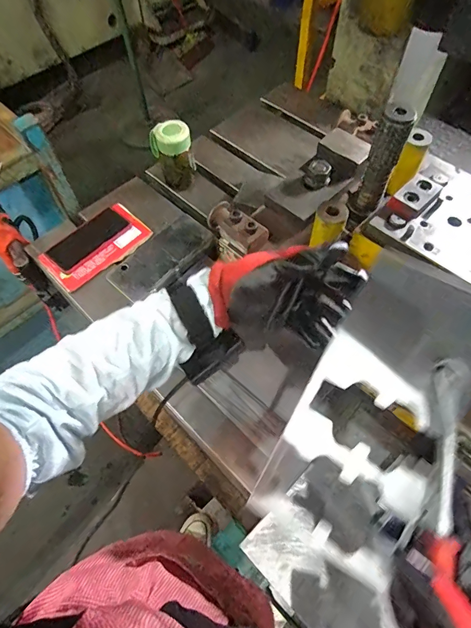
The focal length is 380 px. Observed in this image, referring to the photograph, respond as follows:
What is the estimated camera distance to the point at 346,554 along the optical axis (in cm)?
48.4

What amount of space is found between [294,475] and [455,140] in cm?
117.2

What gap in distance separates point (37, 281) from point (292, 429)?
2.342ft

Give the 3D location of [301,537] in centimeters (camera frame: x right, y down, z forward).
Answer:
(8.8, 29.6, 49.9)

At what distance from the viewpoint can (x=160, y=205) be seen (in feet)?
2.724

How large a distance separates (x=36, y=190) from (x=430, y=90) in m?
1.072

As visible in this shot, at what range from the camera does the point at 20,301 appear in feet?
3.882

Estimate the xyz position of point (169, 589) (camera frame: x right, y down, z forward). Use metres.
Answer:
(-0.072, 0.302, 0.413)

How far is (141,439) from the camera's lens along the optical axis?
5.222 feet

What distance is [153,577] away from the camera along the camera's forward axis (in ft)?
1.393

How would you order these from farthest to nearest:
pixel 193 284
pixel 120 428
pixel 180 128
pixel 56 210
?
pixel 120 428 → pixel 56 210 → pixel 180 128 → pixel 193 284

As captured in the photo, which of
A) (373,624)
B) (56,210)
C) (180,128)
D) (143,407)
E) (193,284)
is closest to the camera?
(193,284)

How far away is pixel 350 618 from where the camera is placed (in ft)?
1.486

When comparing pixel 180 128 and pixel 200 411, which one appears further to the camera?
pixel 180 128

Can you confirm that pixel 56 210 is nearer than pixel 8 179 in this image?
No

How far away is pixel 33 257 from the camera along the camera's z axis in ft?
2.445

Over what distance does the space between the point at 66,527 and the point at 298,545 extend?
1269 mm

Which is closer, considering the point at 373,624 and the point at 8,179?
the point at 373,624

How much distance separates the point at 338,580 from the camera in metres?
0.473

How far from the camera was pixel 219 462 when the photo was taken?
1.809 feet

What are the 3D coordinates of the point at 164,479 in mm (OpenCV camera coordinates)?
(-254, 594, 1354)

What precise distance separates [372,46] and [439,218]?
0.567m

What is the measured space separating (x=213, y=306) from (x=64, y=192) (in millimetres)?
837
